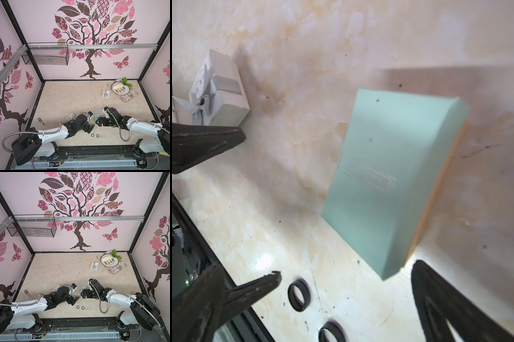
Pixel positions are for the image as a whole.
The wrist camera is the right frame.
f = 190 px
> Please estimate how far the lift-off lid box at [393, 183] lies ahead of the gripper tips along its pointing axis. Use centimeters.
1.1 cm
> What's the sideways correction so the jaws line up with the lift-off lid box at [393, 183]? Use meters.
Right 0.033 m
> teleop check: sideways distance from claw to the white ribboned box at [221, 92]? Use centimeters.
Left 10.4 cm
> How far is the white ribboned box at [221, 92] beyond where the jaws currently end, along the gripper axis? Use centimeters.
14.9 cm
